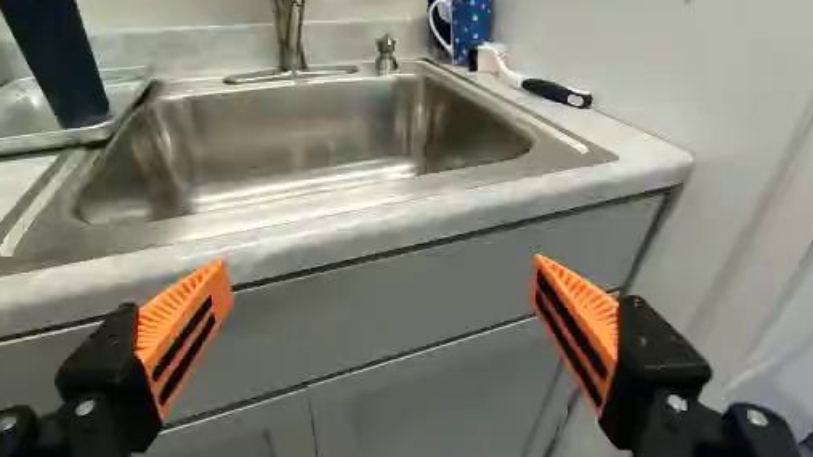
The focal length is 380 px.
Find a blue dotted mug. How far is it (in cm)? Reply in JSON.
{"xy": [470, 7], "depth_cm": 74.7}
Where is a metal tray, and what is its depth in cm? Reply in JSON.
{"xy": [7, 122], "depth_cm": 53.3}
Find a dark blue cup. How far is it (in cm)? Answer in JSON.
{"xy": [44, 18], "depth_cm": 48.7}
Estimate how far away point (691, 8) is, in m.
0.432
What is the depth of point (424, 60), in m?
0.870
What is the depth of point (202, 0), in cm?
75.0
